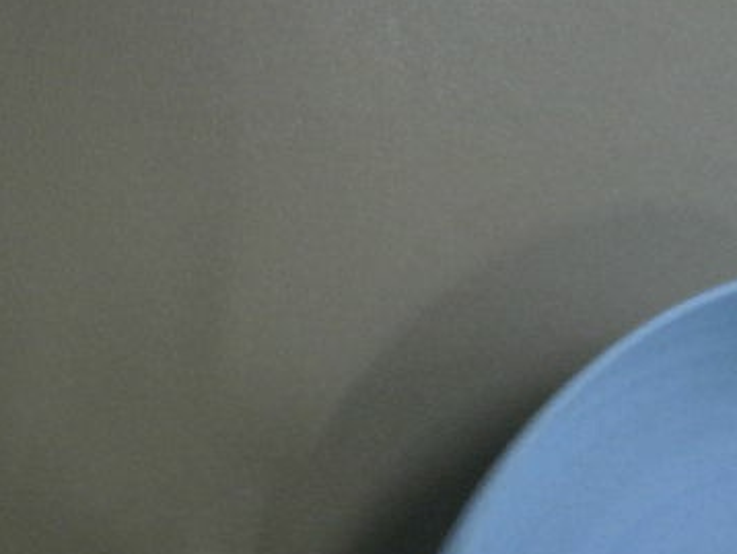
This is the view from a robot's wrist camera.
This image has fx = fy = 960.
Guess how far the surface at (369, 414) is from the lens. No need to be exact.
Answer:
About 0.19 m from the camera.
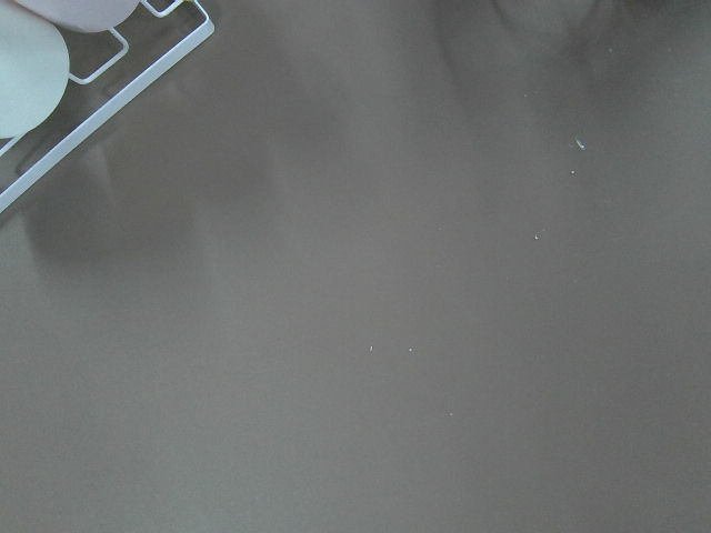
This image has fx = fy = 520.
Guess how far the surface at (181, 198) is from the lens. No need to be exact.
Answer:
About 0.37 m from the camera.
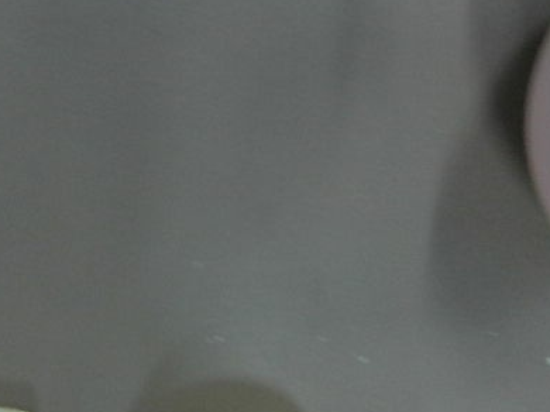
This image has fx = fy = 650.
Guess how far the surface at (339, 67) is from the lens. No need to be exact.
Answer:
About 0.31 m from the camera.
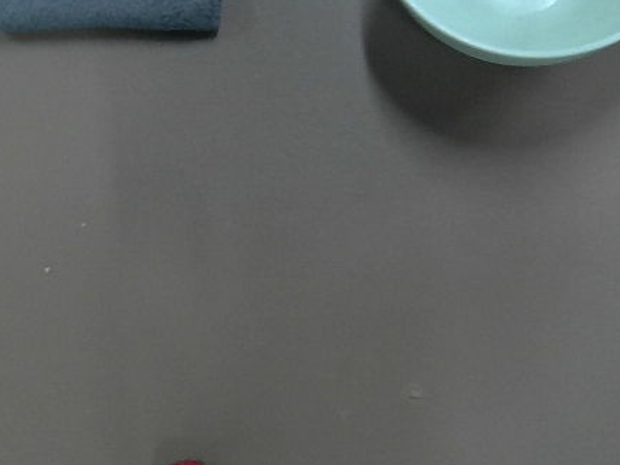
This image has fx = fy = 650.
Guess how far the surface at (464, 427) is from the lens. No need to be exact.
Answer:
About 0.31 m from the camera.
